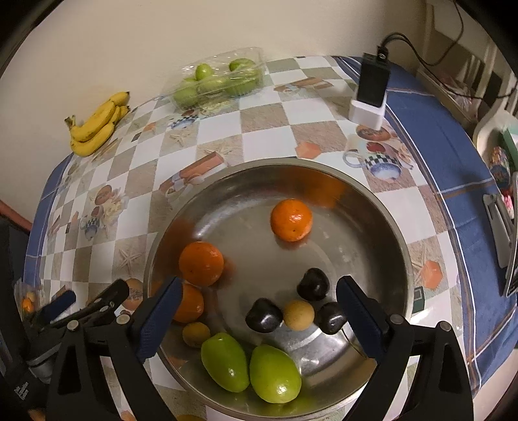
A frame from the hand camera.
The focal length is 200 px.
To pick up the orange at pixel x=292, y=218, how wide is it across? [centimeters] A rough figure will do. 3 cm
